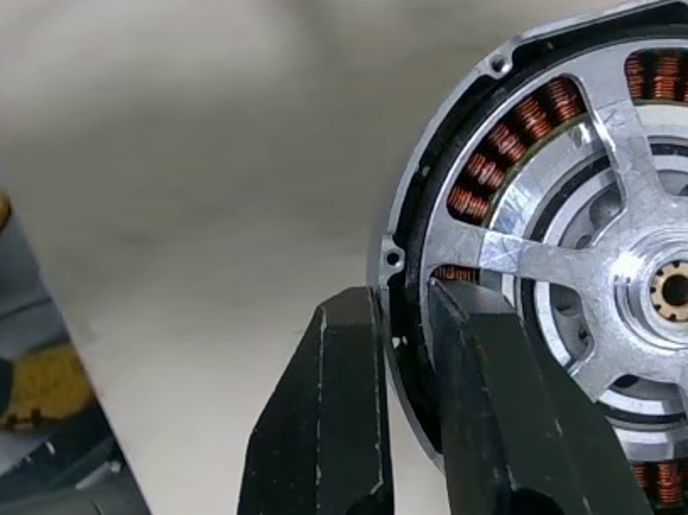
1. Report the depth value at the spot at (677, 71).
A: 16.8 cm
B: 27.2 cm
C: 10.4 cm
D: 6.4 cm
C
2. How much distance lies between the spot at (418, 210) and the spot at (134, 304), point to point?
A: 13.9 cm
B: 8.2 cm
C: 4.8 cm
B
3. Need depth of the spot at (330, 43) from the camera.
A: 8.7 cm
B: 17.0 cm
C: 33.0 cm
B
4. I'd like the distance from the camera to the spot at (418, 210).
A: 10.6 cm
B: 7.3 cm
A
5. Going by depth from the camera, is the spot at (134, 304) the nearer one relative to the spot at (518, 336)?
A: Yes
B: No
B
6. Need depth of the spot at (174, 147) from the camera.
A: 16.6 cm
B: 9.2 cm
A
